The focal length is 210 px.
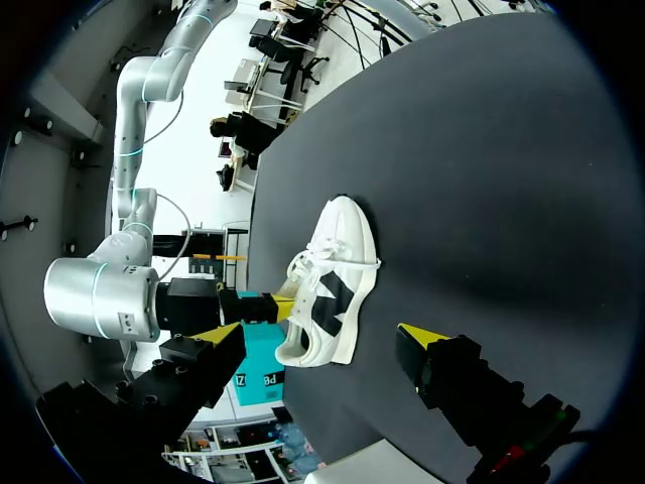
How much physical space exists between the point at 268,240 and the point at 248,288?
0.406m

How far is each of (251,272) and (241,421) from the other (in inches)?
102.84

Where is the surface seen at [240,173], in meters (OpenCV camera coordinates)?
(-1.236, -1.137, 2.993)

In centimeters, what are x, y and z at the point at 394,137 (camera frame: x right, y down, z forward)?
(11.3, -16.7, 28.0)

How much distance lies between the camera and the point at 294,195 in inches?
22.96

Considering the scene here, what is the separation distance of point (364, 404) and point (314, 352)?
0.141 m

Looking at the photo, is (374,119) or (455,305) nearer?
(455,305)

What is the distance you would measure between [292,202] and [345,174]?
24.6 centimetres

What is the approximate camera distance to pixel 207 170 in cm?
273.6

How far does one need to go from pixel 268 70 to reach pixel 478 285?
3605 millimetres

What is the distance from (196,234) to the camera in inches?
99.33

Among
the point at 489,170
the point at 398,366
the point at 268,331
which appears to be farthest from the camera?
the point at 268,331

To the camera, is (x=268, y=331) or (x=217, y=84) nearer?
(x=268, y=331)

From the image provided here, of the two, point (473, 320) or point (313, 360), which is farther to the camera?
point (313, 360)

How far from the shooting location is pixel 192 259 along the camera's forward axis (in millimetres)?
2558

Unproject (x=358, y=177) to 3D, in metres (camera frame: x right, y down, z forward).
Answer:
(0.066, -0.121, 0.353)

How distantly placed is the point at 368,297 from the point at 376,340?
0.221ft

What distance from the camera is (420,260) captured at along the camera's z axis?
9.45 inches

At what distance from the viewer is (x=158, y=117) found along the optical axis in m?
2.173

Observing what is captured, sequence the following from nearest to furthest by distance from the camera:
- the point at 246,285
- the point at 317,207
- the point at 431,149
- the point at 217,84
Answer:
the point at 431,149 < the point at 317,207 < the point at 246,285 < the point at 217,84

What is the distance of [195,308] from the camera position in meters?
0.205

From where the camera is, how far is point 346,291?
29.2 cm

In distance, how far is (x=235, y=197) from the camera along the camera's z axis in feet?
9.854
